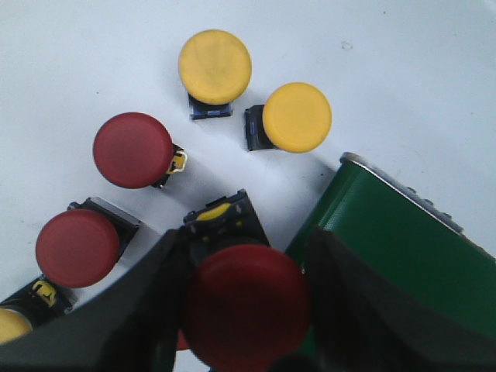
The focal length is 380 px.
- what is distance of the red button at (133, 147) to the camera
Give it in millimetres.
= 188
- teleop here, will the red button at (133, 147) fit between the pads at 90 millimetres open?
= Yep.
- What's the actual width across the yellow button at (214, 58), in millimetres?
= 37
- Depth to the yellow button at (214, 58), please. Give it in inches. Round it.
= 8
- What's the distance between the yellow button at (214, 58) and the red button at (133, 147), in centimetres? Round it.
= 6
